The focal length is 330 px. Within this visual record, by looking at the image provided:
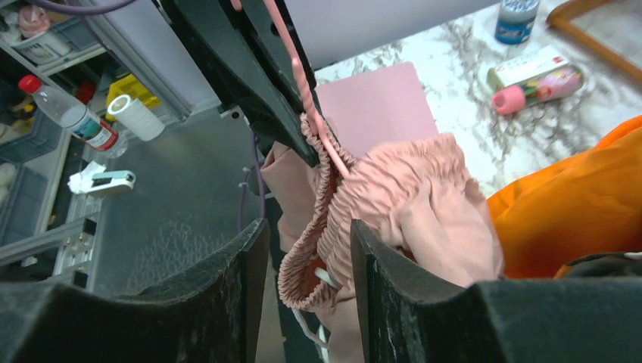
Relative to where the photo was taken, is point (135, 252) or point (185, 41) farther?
point (135, 252)

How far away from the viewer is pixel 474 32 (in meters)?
0.679

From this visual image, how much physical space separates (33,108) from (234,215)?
2.436 metres

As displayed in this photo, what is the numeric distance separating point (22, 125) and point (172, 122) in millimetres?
2122

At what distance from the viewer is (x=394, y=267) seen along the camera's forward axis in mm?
88

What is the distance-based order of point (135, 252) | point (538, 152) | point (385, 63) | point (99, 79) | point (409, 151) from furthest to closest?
point (99, 79), point (385, 63), point (135, 252), point (538, 152), point (409, 151)

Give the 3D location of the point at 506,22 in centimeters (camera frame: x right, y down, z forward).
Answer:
(34.4, -30.3, 61.0)

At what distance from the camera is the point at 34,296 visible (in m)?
0.033

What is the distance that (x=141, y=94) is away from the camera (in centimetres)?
199.0

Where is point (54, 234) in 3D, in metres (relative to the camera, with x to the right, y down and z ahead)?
(-0.564, 0.109, 0.683)

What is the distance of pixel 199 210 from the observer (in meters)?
0.637

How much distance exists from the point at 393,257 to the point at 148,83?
2.490 feet

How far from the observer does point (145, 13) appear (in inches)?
23.94

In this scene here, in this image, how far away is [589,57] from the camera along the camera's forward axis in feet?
1.889

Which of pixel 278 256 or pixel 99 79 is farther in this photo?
pixel 99 79

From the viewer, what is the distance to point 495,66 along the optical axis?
2.043ft

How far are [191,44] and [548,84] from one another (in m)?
0.558

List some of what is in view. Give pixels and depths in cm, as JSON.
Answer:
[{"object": "pink sheet", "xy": [375, 105], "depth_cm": 65.2}]
